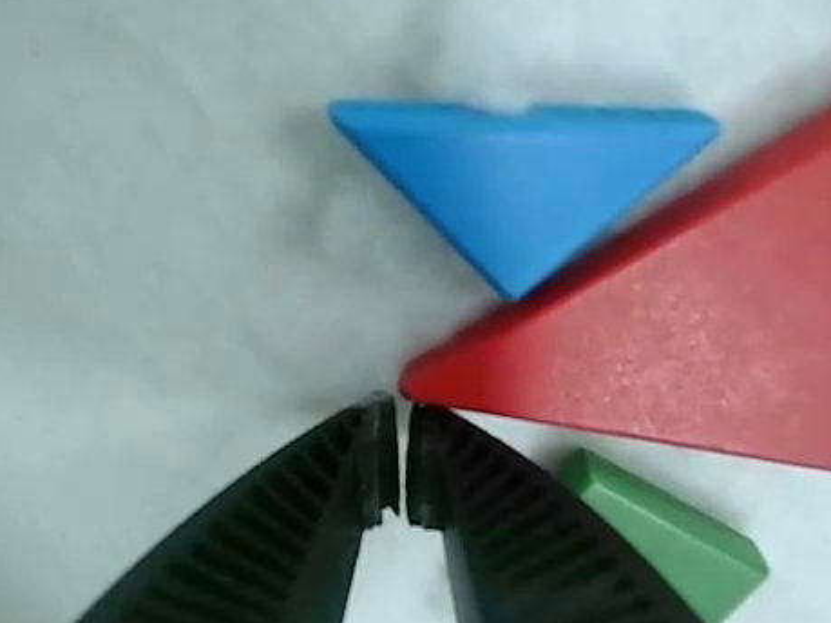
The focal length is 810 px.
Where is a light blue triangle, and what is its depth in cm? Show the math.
Location: (522, 169)
Edges: (520, 296), (525, 110)
Apparent size = sqrt((525 - 520)^2 + (296 - 110)^2) = 186 px
Physical size: about 2.4 cm
Depth = focal length * physical size / apparent size = 810 * 2.4 / 186 = 10.5 cm
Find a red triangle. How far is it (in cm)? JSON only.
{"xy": [754, 323], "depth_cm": 11.1}
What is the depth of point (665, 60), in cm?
10.5
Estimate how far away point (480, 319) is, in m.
0.12
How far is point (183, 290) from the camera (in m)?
0.12
